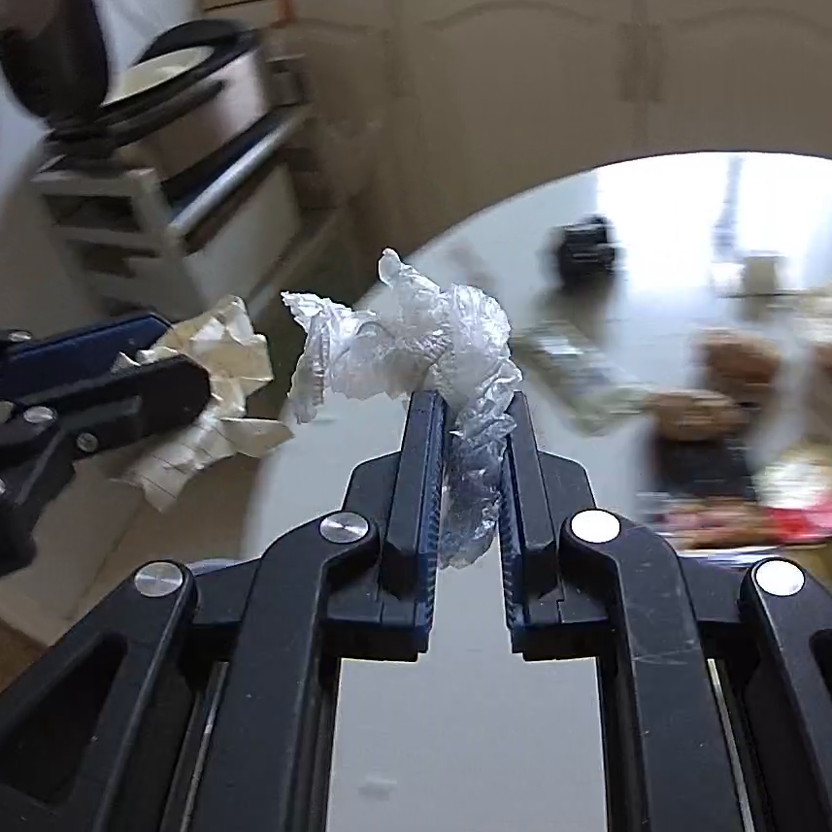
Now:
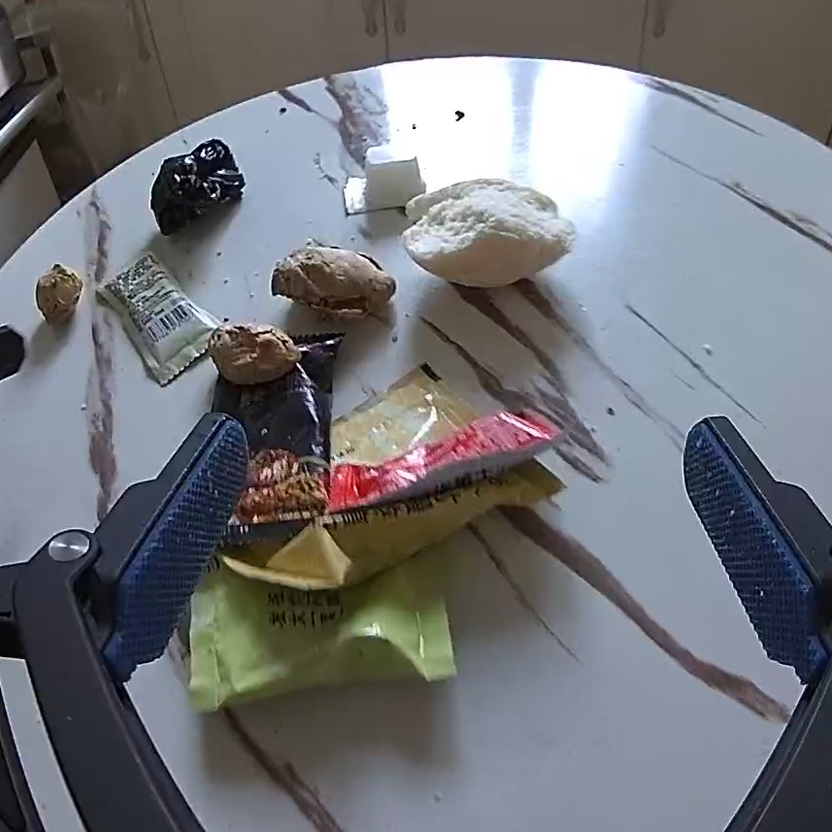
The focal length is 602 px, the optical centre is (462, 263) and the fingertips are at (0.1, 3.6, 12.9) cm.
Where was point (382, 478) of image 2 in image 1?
[816, 520]
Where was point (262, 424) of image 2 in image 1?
[709, 475]
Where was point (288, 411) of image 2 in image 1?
[731, 465]
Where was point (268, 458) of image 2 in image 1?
[717, 502]
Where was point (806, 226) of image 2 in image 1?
out of view
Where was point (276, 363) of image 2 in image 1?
[721, 425]
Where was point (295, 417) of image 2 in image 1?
[736, 470]
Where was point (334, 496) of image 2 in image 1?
[785, 533]
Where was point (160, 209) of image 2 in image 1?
[563, 273]
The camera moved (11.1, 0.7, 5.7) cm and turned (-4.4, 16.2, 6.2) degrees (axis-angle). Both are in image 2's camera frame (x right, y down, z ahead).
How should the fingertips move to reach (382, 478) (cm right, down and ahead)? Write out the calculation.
Same point in image 1: (816, 520)
Lens distortion: too large to triangulate
Depth ≈ 16.3 cm
Right of the camera ≈ -2.3 cm
Down from the camera ≈ 6.1 cm
From the fingertips = (right, down, depth) − fingertips = (-2.3, 6.1, 16.3) − (0.1, 3.6, 12.9) = (-2.4, 2.5, 3.4) cm
Would the fingertips close on that exact spot? no
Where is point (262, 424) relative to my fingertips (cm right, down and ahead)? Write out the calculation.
Same point in image 1: (709, 475)
Lens distortion: too large to triangulate
Depth ≈ 19.6 cm
Right of the camera ≈ -6.9 cm
Down from the camera ≈ 5.6 cm
From the fingertips = (right, down, depth) − fingertips = (-6.9, 5.6, 19.6) − (0.1, 3.6, 12.9) = (-7.0, 2.0, 6.7) cm
Would the fingertips close on that exact spot? no
